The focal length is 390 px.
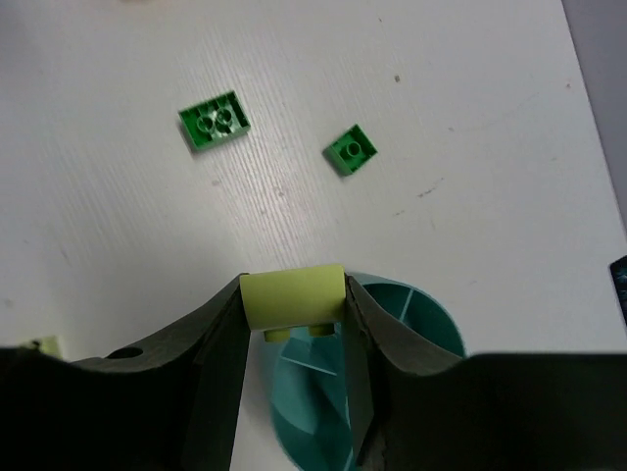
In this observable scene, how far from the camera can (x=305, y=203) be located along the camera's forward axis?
34.5 cm

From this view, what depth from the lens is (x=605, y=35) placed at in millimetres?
385

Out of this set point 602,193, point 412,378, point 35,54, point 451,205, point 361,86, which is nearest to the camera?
point 412,378

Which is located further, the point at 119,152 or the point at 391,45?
the point at 391,45

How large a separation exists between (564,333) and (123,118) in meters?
0.49

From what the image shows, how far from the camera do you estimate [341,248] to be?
0.35m

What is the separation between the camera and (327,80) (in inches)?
13.63

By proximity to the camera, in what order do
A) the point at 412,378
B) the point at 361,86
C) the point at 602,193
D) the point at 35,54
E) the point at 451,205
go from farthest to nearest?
the point at 602,193
the point at 451,205
the point at 361,86
the point at 35,54
the point at 412,378

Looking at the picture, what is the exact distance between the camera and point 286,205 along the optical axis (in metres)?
0.34

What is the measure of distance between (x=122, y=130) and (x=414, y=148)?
0.850 ft

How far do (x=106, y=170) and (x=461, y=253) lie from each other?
0.33 m

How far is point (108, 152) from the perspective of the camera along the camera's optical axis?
302 millimetres

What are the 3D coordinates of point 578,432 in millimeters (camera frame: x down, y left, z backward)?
(15, -21, -30)

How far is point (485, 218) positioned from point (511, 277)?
7.1cm

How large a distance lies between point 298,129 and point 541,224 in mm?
282

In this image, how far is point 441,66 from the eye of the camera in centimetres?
37.4

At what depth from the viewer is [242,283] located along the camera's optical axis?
12.3 cm

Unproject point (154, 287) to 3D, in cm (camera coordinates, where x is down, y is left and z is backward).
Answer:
(3.8, 13.1, -31.5)

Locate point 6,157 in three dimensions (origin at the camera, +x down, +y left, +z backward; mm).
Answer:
(-63, 231, -285)

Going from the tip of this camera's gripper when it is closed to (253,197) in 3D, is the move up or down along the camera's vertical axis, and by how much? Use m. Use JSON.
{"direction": "up", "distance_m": 0.054}

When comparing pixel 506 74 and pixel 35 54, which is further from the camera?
pixel 506 74

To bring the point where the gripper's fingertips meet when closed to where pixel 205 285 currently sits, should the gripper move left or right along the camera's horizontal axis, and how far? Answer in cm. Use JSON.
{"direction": "left", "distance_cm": 8.6}

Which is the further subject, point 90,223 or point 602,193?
point 602,193

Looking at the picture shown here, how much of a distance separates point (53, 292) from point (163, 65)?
0.20 m

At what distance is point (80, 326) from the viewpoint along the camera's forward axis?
30.1 cm

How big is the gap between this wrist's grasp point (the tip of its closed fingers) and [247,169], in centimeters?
20.4

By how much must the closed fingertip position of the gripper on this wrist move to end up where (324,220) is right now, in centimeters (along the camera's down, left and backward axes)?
(-3.6, -1.6, -20.1)
